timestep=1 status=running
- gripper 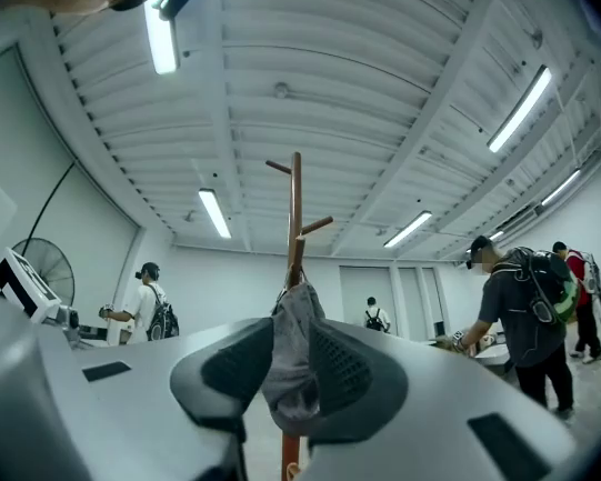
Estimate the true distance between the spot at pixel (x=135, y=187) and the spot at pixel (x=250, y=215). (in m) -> approx. 2.48m
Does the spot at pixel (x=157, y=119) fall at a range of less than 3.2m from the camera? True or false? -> true
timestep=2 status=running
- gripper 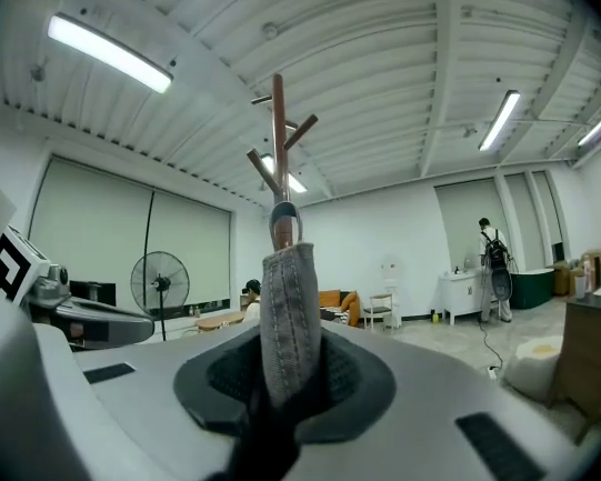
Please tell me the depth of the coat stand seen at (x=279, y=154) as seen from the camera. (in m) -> approx. 0.39m
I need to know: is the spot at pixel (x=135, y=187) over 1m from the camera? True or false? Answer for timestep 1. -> true
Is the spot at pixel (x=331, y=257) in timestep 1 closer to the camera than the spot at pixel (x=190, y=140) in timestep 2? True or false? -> false
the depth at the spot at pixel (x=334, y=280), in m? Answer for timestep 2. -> approx. 4.19m
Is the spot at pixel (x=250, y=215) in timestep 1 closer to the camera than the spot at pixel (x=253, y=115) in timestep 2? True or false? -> false
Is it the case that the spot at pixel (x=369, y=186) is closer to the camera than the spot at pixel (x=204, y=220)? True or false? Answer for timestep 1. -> true
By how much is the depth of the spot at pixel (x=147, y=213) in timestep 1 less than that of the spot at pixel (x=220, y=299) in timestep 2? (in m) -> 1.02m
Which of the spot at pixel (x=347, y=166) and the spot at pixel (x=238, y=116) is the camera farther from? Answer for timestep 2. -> the spot at pixel (x=347, y=166)
